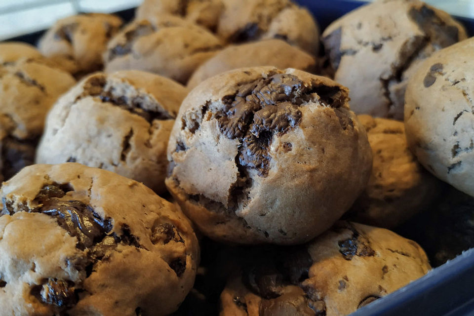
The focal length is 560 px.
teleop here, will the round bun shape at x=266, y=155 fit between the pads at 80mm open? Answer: yes
